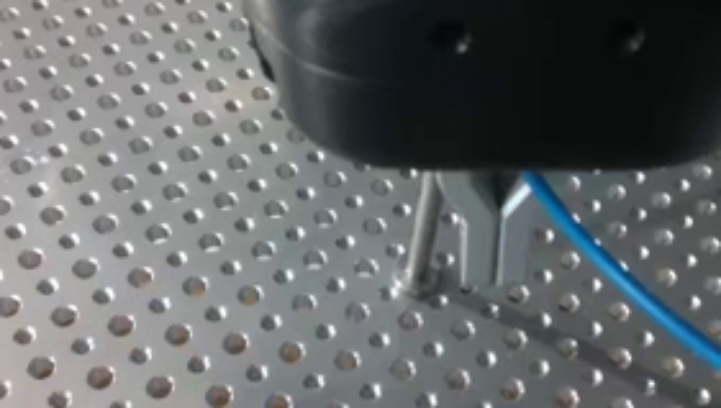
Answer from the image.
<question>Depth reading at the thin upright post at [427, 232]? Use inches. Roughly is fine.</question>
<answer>11 inches</answer>
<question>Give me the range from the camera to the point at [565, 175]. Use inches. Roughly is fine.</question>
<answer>13 inches</answer>
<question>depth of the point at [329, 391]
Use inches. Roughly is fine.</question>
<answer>11 inches</answer>
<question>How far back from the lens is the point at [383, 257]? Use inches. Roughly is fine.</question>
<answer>12 inches</answer>
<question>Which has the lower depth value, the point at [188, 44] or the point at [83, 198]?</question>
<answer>the point at [83, 198]</answer>
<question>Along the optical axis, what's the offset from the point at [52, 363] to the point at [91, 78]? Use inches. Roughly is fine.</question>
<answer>3 inches</answer>
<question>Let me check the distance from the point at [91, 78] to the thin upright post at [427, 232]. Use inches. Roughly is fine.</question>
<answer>7 inches</answer>
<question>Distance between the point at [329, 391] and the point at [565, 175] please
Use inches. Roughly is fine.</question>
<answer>6 inches</answer>
